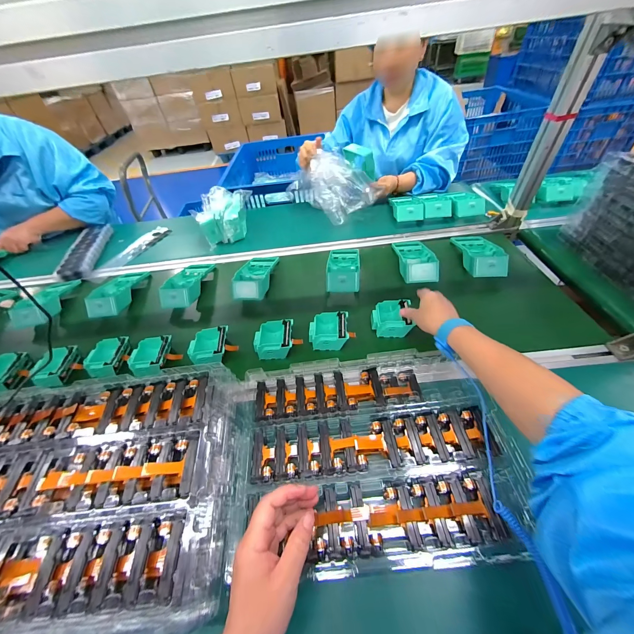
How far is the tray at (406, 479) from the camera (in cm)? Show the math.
Edge pixels: (247, 470), (527, 470)
Physical span ≈ 41.1 cm
Span in the image = 527 - 247 = 280 px
Focal length ≈ 270 px
Depth = focal length * physical span / span in the image = 270 * 41.1 / 280 = 39.6 cm
